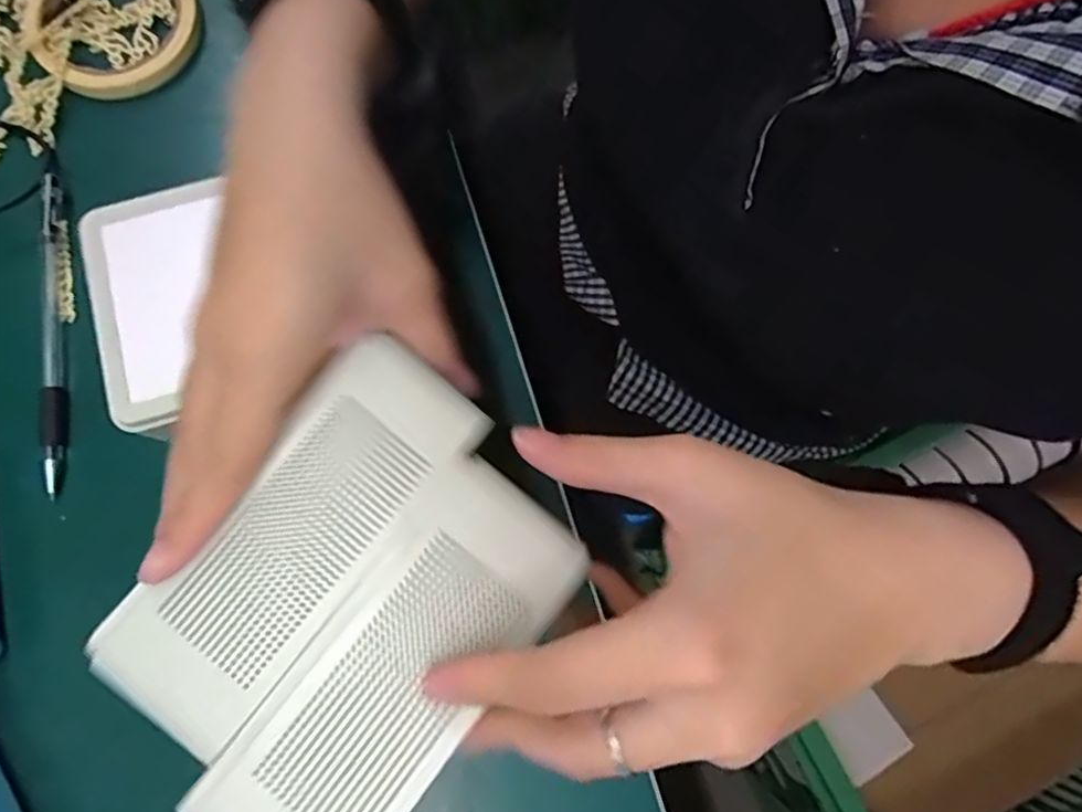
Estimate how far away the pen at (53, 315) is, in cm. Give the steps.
Edges: (53, 171), (53, 500)
True size across the view ≈ 16.1 cm
Apparent size = 500 − 171 = 329 px
Focal length ≈ 670 px
Distance = focal length × true size / apparent size = 670 × 16.1 / 329 = 32.8 cm
